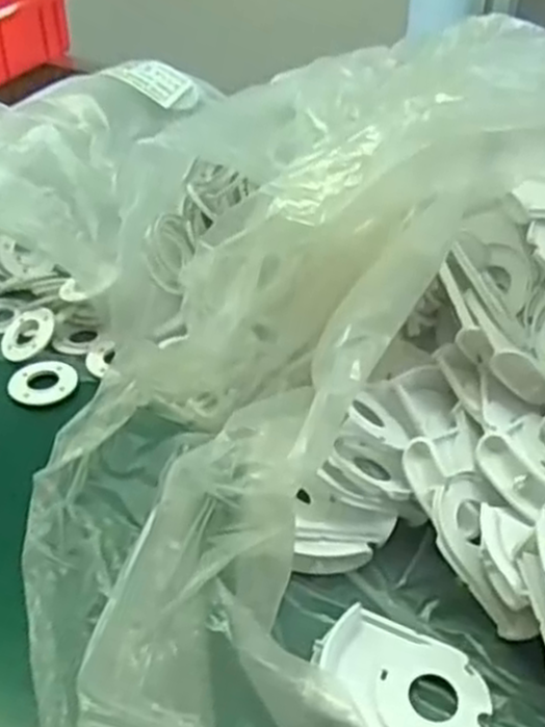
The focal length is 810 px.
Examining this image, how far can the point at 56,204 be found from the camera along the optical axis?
586mm

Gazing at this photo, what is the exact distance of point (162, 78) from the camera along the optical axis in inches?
26.66

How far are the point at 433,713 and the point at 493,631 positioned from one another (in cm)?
5.6

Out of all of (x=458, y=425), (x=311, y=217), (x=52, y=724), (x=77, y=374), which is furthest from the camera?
(x=77, y=374)

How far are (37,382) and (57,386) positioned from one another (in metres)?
0.018

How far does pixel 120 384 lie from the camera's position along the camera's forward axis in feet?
1.607

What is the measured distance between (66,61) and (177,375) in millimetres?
825

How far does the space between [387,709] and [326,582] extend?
8.0 centimetres

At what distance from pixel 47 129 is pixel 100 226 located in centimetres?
9.2

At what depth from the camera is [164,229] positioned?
1.977 feet

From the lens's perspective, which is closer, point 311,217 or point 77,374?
point 311,217

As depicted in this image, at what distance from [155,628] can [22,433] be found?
0.206m

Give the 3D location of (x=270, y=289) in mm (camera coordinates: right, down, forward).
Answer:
(-1, -46, 503)

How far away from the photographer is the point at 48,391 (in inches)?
21.98

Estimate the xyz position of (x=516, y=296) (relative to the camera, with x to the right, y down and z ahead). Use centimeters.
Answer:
(15.8, -4.3, 52.1)

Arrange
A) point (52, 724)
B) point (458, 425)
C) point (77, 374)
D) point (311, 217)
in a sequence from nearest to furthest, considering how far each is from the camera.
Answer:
point (52, 724)
point (311, 217)
point (458, 425)
point (77, 374)

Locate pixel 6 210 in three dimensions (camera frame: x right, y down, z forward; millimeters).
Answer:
(-192, -111, 592)

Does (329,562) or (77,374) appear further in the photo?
(77,374)

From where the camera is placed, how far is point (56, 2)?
110.3 cm

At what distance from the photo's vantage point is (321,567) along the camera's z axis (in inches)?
17.04

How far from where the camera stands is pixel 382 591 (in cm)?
42.9

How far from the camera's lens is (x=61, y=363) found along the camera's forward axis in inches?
22.94

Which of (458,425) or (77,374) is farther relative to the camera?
(77,374)
